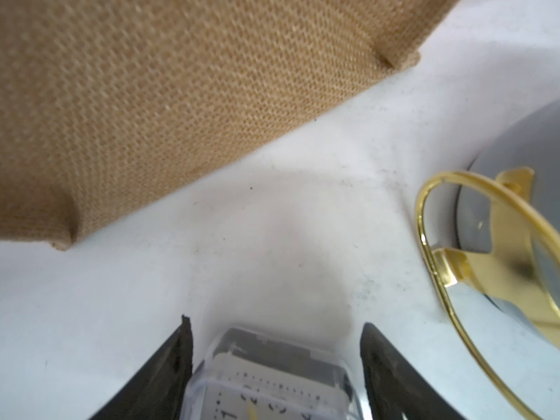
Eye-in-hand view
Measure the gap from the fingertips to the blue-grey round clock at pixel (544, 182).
3.9 in in a straight line.

